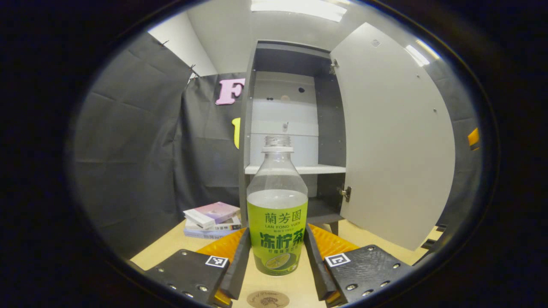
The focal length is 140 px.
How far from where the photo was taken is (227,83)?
112.7 centimetres

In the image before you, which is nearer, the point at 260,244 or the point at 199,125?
the point at 260,244

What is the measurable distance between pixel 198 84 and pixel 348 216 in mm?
1623

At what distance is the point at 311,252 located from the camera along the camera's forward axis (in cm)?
7.9

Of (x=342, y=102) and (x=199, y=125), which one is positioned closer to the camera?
(x=342, y=102)

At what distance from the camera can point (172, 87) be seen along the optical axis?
82.0 cm

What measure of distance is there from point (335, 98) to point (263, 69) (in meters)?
0.474

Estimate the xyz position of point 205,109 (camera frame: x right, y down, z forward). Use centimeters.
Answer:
(-60.2, -45.3, 103.5)

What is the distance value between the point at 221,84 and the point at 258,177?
1376mm

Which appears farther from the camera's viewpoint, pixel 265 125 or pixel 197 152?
pixel 197 152

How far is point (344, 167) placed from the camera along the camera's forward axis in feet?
1.416

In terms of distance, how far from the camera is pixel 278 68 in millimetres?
653

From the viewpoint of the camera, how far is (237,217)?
57.3 centimetres

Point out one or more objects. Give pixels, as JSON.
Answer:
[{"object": "worktop", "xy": [171, 246]}]

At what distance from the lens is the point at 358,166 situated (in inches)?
14.45

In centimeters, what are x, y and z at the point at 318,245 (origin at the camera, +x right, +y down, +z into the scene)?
(3.7, 8.6, 8.5)

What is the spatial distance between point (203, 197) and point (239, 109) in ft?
2.879

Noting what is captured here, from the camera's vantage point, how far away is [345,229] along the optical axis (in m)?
0.492
